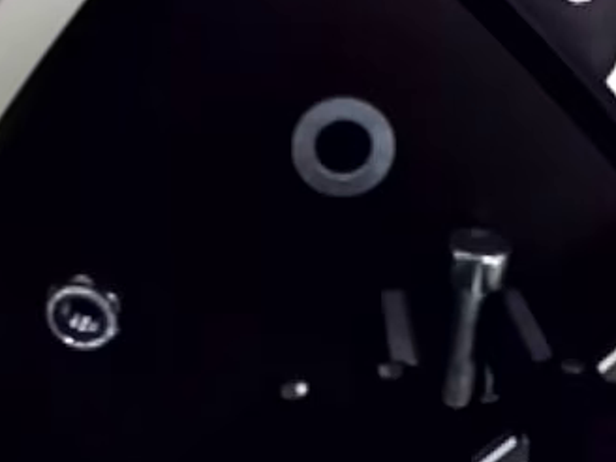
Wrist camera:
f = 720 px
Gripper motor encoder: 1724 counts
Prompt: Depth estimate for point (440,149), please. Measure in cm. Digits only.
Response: 16.4

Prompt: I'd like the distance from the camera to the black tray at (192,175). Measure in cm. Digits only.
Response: 16.5

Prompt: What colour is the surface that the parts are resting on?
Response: Black

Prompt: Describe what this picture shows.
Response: A flat grey ring, a shiny round metal part, an upright metal piece with a wider top and a few small bits sit on a very dark surface.

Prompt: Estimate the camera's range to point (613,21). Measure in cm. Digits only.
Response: 14.8

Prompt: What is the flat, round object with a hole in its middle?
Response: It looks like a flat ring or washer.

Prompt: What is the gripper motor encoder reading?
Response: The gripper motor encoder reads 1724 counts.

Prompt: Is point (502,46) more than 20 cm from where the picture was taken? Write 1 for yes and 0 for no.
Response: 0

